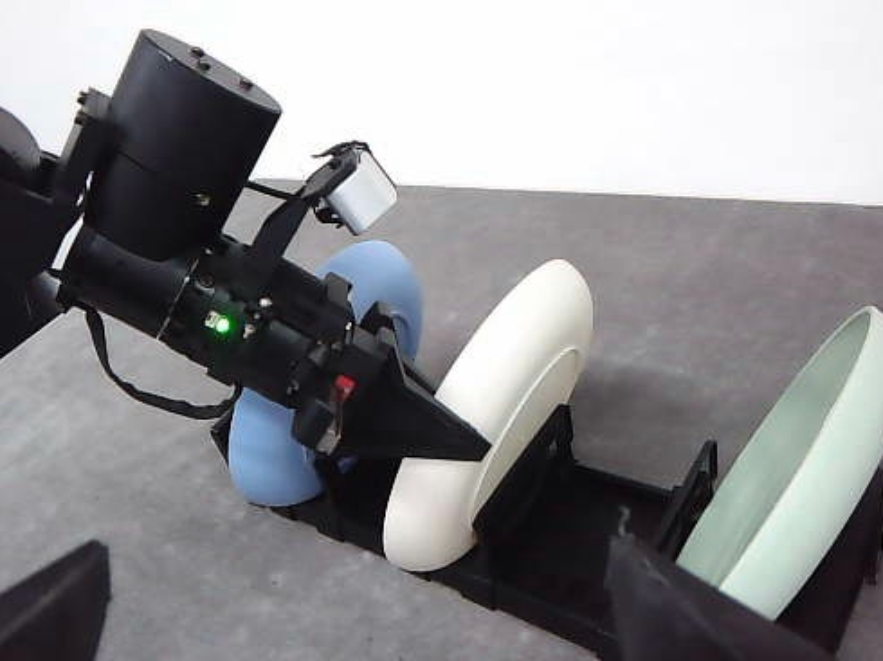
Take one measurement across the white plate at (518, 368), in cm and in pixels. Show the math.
Real size ≈ 18.7 cm
Opposite edges: (393, 563), (580, 274)
Apparent size = sqrt((580 - 393)^2 + (563 - 274)^2) = 344 px
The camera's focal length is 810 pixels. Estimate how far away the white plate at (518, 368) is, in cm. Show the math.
Distance = focal length * real size / apparent size = 810 * 18.7 / 344 = 44.0 cm
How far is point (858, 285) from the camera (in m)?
0.61
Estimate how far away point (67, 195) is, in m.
0.34
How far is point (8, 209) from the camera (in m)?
0.33
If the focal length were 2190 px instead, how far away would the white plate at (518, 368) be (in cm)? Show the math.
Distance = focal length * real size / apparent size = 2190 * 18.7 / 344 = 119.0 cm
